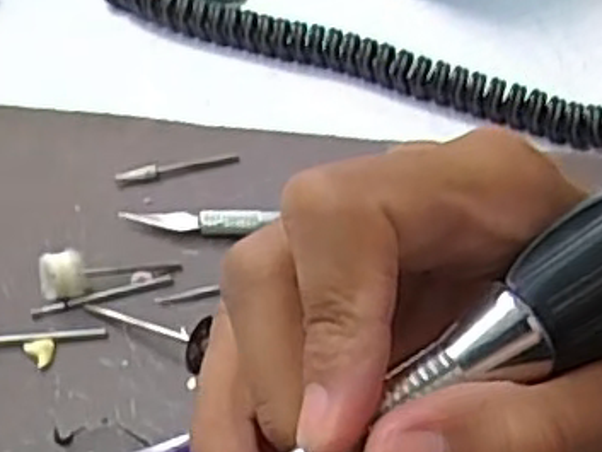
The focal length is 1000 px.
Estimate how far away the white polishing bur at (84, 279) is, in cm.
31.0
